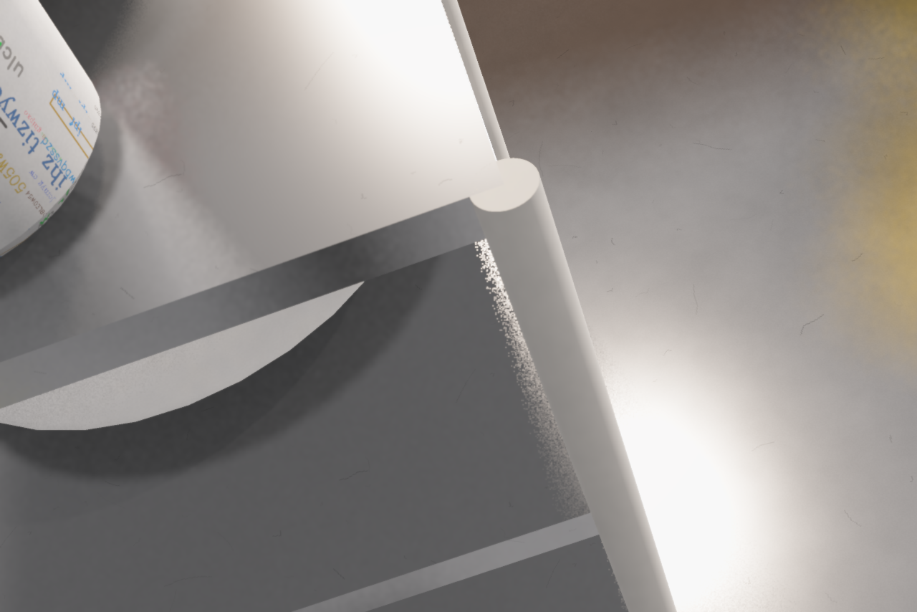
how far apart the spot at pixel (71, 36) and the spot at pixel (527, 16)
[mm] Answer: About 678mm
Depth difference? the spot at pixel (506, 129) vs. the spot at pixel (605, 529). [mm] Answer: About 546mm
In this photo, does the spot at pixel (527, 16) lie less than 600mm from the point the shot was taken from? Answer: No
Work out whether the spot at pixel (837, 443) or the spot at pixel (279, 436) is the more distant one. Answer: The spot at pixel (837, 443)
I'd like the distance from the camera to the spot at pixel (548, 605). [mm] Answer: About 492mm
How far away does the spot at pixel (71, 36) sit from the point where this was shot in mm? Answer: About 339mm
